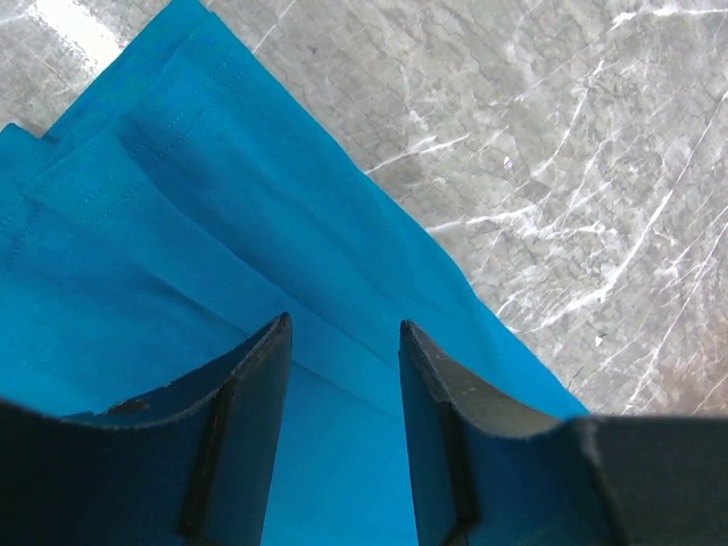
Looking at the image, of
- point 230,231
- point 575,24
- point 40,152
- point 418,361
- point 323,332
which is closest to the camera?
point 418,361

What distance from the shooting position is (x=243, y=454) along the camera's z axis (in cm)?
9.2

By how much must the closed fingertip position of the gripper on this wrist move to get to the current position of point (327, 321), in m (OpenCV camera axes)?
(-0.012, 0.005, 0.078)

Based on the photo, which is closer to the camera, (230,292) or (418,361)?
(418,361)

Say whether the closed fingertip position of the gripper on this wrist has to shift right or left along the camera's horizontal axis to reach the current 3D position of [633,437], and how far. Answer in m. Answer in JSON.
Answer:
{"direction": "right", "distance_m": 0.026}

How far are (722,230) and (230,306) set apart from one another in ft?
1.395

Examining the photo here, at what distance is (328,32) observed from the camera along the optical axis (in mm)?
194

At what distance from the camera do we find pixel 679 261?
1.213 ft

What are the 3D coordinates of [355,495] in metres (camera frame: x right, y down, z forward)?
(-0.004, 0.134, 0.270)

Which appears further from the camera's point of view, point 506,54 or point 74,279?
point 506,54

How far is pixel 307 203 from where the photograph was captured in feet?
0.671

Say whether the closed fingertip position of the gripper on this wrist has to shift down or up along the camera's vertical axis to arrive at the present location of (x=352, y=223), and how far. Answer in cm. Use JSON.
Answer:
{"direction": "up", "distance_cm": 4.3}

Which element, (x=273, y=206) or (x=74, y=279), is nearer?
(x=74, y=279)

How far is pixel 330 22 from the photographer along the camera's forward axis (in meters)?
0.193

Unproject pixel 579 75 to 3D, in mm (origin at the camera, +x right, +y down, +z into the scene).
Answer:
(131, -121, 266)

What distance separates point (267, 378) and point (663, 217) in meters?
0.353

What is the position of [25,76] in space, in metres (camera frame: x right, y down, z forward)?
(-0.116, -0.069, 0.152)

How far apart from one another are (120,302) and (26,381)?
0.151 feet

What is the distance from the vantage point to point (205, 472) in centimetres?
7.1

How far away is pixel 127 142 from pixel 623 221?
1.047 ft

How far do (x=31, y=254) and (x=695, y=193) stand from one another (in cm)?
43.9

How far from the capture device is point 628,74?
285 millimetres

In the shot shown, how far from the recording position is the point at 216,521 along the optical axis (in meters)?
0.078

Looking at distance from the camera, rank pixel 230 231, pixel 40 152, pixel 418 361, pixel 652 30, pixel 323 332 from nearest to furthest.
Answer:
1. pixel 418 361
2. pixel 40 152
3. pixel 230 231
4. pixel 323 332
5. pixel 652 30

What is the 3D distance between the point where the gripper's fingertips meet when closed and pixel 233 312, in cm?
7.6

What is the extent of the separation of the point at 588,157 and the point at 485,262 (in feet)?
0.333

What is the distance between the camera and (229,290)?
0.200 m
